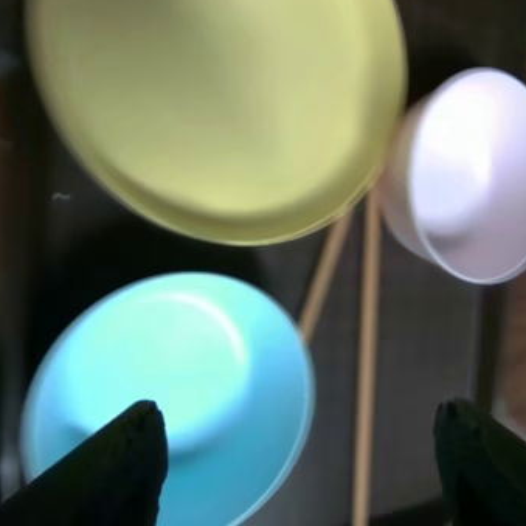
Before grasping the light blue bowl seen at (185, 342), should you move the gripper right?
Nope
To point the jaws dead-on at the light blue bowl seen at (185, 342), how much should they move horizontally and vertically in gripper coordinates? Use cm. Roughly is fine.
left by 6, down by 8
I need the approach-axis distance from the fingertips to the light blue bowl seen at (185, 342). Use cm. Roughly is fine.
14
